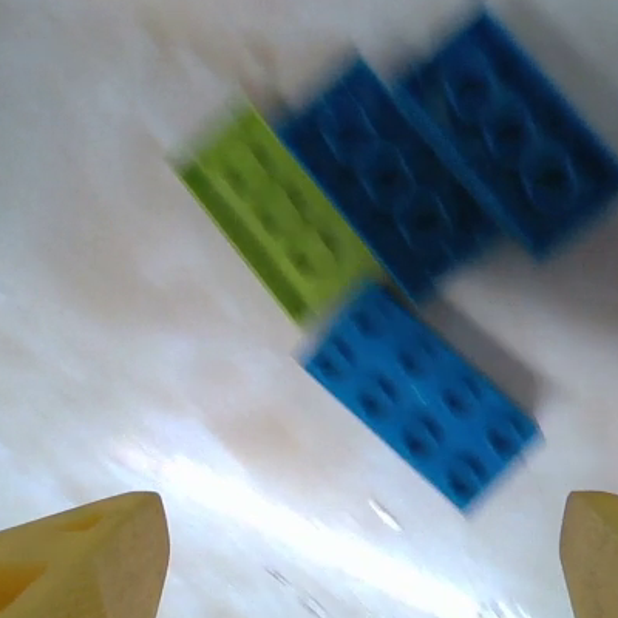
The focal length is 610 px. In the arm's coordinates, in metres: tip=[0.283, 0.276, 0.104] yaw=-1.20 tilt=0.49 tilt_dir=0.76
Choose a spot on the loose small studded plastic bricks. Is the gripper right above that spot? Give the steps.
Loose small studded plastic bricks: at (414, 387)
Spot straight below the gripper: (415, 422)
Gap right in the picture ≈ 0.000 m
Gap up in the picture ≈ 0.010 m
Picture right, in the arm's axes = (cos(yaw), sin(yaw)) = (cos(-1.20), sin(-1.20)) = (0.362, -0.932)
Picture up, in the arm's axes = (-sin(yaw), cos(yaw)) = (0.932, 0.362)
Move = gap right × picture right + gap up × picture up = 0.000 × (0.362, -0.932) + 0.010 × (0.932, 0.362) = (0.009, 0.004) m
Target = tip + move = (0.283, 0.276) + (0.009, 0.004) = (0.292, 0.280) m
Distance to move = √(0.009² + 0.004²) = 0.010 m
Lined up (within 0.02 m)? 0.010 < 0.02, so yes
